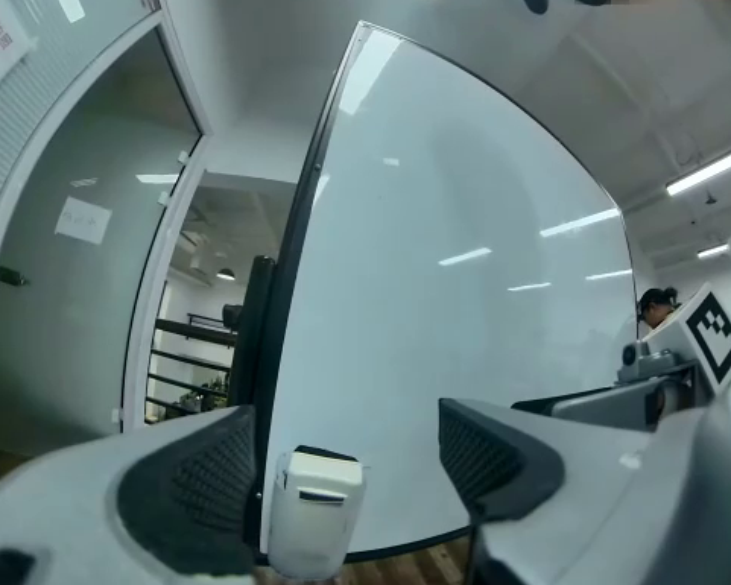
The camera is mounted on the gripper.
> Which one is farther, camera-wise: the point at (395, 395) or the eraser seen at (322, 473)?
The point at (395, 395)
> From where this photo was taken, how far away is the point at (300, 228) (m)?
Roughly 0.212 metres
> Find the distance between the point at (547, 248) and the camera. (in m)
Roughly 0.356 metres
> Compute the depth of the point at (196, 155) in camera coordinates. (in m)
Roughly 1.240 metres
